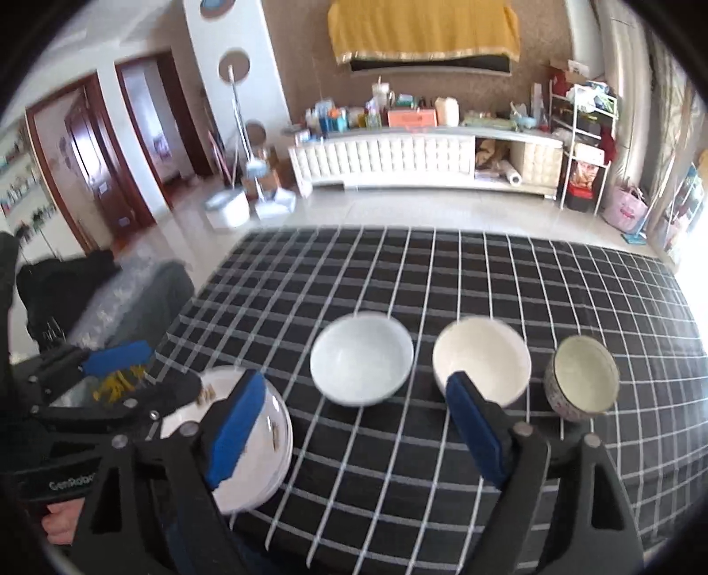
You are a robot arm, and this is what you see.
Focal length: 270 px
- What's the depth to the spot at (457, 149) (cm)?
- roughly 131.9 cm
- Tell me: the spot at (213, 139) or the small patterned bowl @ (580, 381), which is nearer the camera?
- the small patterned bowl @ (580, 381)
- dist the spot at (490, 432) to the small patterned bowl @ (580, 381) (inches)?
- roughly 10.4 in
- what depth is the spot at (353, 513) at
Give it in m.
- roughly 0.220 m
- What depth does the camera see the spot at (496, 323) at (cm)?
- roughly 28.8 cm
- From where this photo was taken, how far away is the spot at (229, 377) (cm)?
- roughly 31.7 cm
